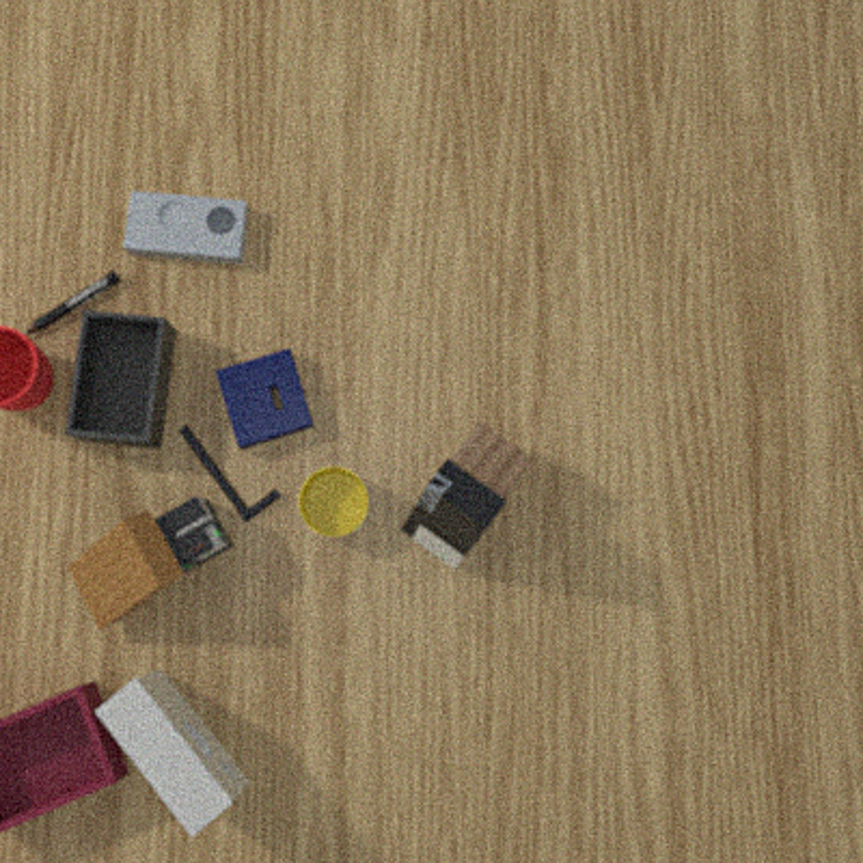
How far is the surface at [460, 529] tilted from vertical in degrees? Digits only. 19
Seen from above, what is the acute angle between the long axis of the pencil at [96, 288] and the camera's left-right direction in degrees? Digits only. 34
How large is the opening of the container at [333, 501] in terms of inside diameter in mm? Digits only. 49
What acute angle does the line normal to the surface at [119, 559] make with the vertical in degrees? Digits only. 42
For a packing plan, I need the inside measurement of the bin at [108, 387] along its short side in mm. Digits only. 54
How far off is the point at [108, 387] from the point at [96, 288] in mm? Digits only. 78
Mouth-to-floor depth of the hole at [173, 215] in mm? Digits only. 4
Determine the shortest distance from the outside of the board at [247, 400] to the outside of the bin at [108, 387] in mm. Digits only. 37
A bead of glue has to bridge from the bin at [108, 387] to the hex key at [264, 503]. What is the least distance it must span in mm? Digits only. 12
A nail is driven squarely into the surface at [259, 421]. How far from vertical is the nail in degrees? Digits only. 0
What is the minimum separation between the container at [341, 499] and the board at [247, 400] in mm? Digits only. 36
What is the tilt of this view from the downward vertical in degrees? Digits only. 8
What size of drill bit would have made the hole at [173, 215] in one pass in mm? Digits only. 23
